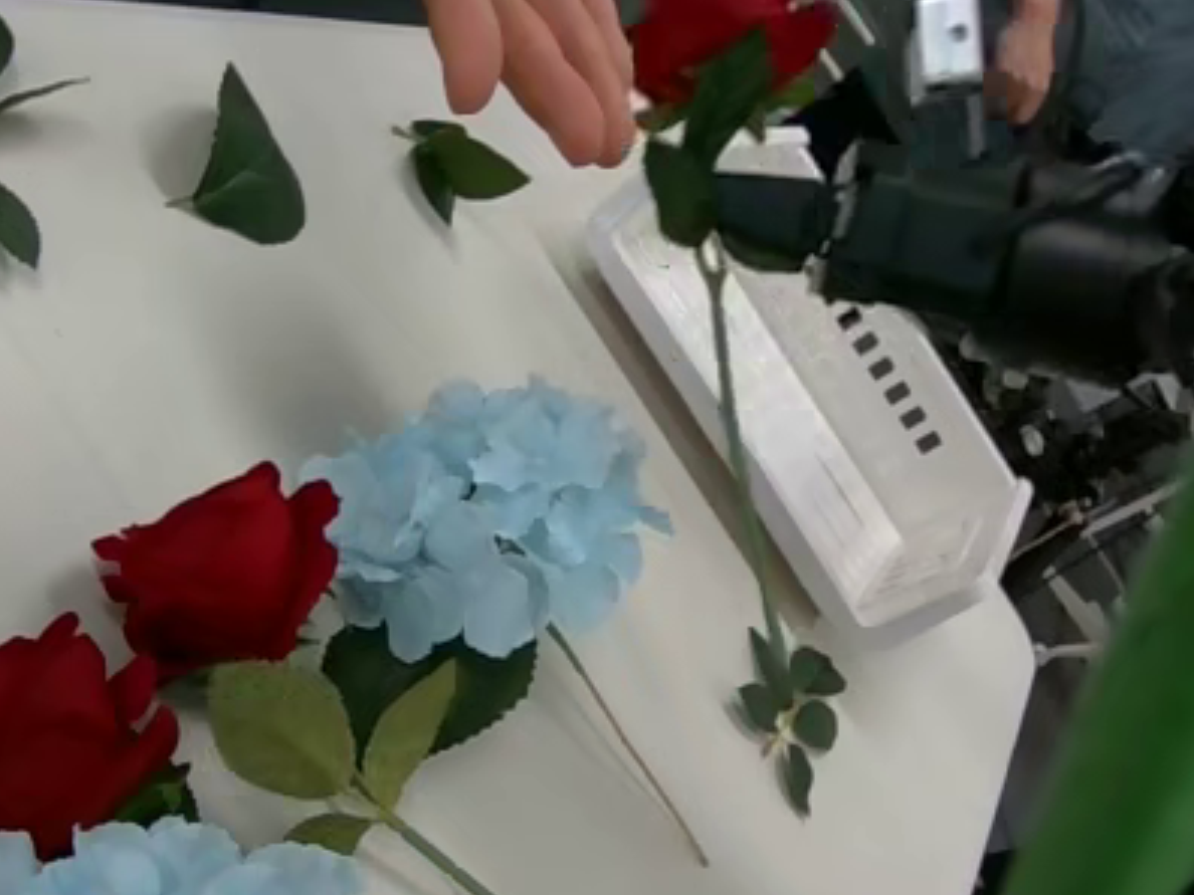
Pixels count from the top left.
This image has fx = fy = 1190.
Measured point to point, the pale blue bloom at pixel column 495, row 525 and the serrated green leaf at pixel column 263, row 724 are 5.1in apart.
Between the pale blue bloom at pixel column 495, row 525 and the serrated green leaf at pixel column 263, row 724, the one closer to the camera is the serrated green leaf.
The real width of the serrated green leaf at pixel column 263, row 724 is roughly 2.0in.
